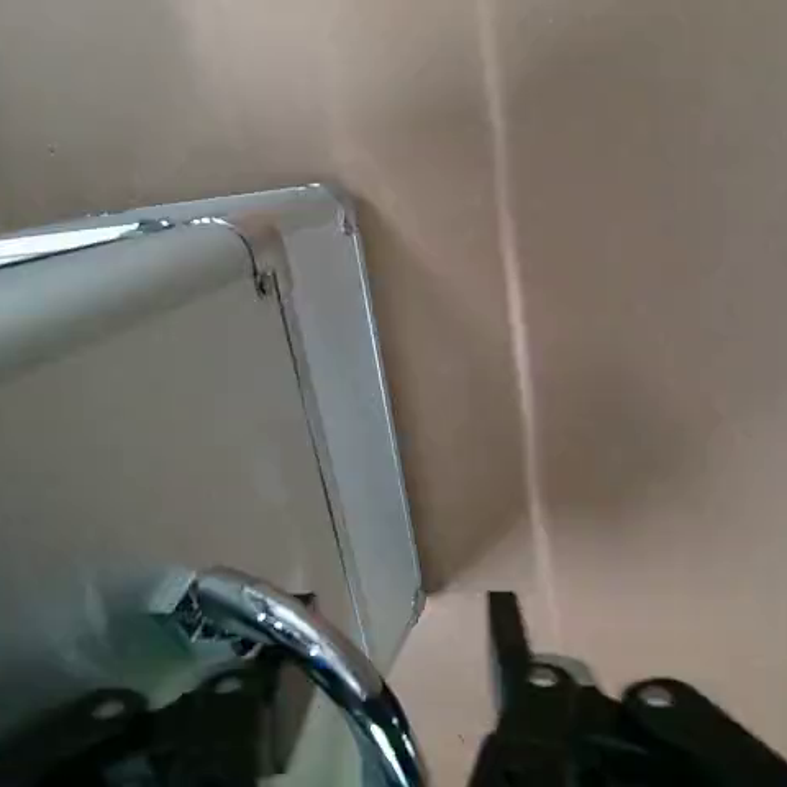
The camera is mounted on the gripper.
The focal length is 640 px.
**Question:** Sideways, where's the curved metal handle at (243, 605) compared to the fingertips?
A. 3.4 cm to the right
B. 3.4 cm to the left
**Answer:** B. 3.4 cm to the left

